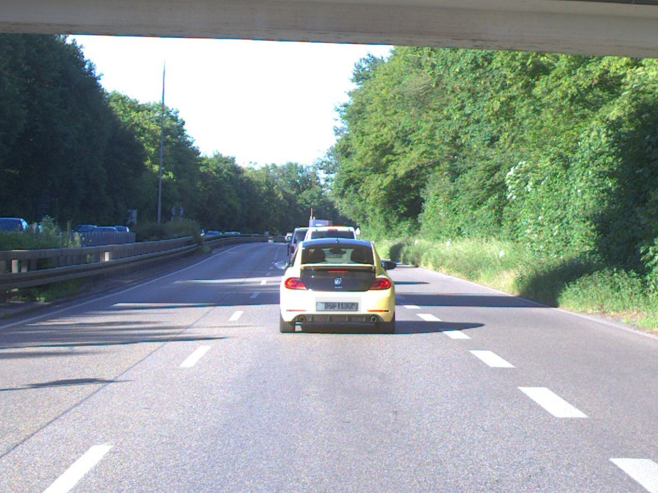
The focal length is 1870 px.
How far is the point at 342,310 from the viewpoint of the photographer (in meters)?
27.5

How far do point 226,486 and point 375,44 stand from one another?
945 inches

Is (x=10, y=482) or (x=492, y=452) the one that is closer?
(x=10, y=482)

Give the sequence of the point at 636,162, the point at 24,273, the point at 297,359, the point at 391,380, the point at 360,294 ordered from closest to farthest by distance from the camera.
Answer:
the point at 391,380, the point at 297,359, the point at 360,294, the point at 24,273, the point at 636,162

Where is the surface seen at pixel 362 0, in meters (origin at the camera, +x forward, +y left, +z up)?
(32.32, -0.59, 4.23)

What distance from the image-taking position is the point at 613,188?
46.1 metres

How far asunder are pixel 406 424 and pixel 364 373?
5178 mm

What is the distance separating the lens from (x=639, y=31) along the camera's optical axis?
32742 millimetres

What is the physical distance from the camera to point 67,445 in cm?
1365

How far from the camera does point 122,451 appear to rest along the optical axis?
13279 mm

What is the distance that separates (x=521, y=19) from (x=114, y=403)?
17.4 m

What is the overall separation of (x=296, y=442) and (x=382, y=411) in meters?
2.67

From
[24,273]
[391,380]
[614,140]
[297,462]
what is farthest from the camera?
[614,140]

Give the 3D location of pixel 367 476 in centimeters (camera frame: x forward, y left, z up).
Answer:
(1207, -25, -148)

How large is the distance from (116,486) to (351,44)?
24.1 metres

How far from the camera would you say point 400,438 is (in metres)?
14.4

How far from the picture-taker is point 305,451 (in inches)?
530

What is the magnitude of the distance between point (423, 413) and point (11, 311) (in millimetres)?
19086

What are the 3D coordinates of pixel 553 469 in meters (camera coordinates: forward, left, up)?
(12.51, -1.51, -1.49)

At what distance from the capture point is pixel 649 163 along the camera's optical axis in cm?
4146

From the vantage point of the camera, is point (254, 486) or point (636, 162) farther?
point (636, 162)

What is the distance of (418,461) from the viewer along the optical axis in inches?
507
